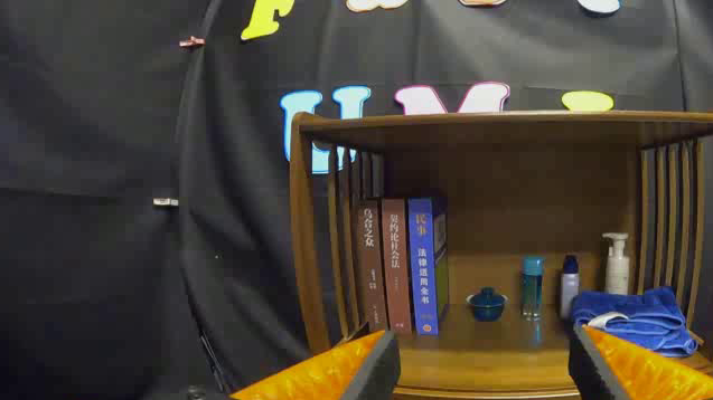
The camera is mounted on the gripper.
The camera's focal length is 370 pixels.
Depth ordering question: the tabletop at pixel (x=486, y=354) in front of the blue towel at pixel (x=643, y=321) relative to the camera?
Answer: no
Between the small bowl at pixel (x=487, y=304) and the spot at pixel (x=269, y=367), which is at greater depth?
Answer: spot at pixel (x=269, y=367)
The small bowl at pixel (x=487, y=304) is how far from the spot at pixel (x=366, y=26), in meters? Just the number.
Answer: 1.080
whether the spot at pixel (x=356, y=86) is farther from the viewer than the spot at pixel (x=611, y=275)
Answer: yes
What is the true 3D distance from the spot at pixel (x=401, y=179) to the tabletop at pixel (x=486, y=354), in meters? Just the number.
Answer: 0.429
At what distance from the camera does the spot at pixel (x=401, y=179) appear, in meters? Just the number.
Answer: 0.754
